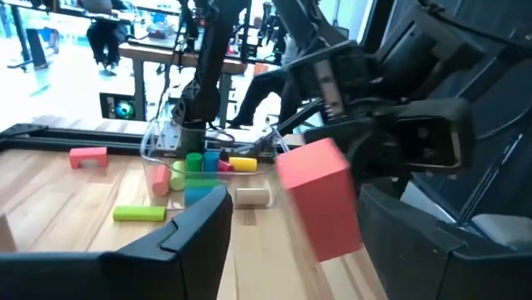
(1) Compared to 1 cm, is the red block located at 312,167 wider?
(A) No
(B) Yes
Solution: B
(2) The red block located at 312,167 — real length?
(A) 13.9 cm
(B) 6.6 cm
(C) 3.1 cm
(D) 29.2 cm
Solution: B
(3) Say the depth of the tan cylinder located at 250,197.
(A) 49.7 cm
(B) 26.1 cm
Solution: A
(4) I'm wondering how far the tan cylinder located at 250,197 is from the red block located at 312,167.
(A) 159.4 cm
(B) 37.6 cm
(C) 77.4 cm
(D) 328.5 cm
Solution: B
